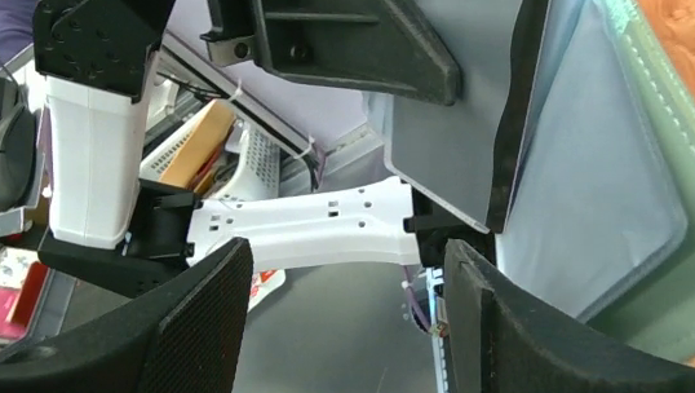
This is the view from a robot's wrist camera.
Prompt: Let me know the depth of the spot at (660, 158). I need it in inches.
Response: 4 inches

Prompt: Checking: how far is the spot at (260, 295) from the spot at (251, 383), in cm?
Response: 12 centimeters

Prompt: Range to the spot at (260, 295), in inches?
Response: 30 inches

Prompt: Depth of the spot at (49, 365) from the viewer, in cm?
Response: 7 centimeters

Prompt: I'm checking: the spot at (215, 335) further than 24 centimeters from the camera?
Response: no

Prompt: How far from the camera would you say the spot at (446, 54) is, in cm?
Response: 16 centimeters

